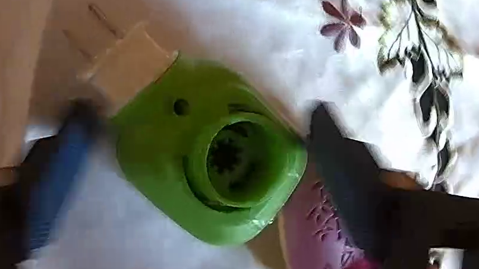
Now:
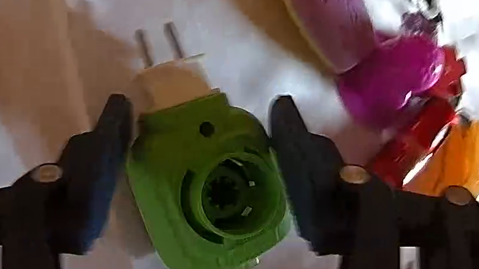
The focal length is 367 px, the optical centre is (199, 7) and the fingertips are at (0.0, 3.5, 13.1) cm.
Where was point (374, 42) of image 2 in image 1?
out of view
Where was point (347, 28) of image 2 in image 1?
[333, 268]
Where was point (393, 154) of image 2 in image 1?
out of view
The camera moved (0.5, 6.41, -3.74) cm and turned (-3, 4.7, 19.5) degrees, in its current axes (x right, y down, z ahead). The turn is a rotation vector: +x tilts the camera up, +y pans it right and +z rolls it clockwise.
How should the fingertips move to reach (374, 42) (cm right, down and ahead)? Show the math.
In image 1: out of view, so can't triangulate
Depth by eye ≈ 16.3 cm
Right of the camera ≈ 8.5 cm
Down from the camera ≈ 1.7 cm
From the fingertips = (right, down, depth) - fingertips = (8.5, 1.7, 16.3) - (0.0, 3.5, 13.1) = (8.5, -1.8, 3.2) cm
Would the fingertips close on that exact spot? no
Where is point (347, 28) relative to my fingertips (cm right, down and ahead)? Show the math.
In image 1: (333, 268)
Lens distortion: too large to triangulate
Depth by eye ≈ 15.7 cm
Right of the camera ≈ 6.7 cm
Down from the camera ≈ 0.9 cm
From the fingertips = (right, down, depth) - fingertips = (6.7, 0.9, 15.7) - (0.0, 3.5, 13.1) = (6.7, -2.6, 2.6) cm
Would the fingertips close on that exact spot? no
